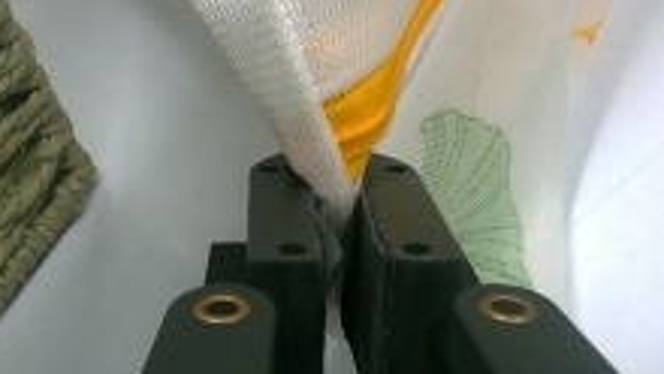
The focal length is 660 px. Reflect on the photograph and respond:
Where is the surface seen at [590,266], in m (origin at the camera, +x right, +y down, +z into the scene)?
(0.051, 0.016, 0.133)

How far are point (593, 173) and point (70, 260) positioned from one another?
11.2 cm

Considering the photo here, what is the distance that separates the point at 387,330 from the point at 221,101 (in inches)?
3.55

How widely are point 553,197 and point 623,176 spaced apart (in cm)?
1.6

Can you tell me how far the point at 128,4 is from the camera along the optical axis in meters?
0.172

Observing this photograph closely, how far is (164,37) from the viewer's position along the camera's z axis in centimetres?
16.6

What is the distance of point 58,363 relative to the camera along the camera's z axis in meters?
0.120

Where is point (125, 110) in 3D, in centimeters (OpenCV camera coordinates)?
(-4.9, -1.8, 15.3)

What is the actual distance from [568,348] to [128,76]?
0.124 meters

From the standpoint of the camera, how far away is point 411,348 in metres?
0.080

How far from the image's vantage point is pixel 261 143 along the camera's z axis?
0.487ft

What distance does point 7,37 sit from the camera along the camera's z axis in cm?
10.1

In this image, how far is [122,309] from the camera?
4.96 inches

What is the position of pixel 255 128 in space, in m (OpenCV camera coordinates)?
(-0.018, -0.013, 0.151)

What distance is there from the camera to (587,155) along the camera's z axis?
5.82 inches

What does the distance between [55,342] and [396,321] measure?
0.076 m

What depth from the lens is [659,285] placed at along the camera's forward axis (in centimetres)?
13.1
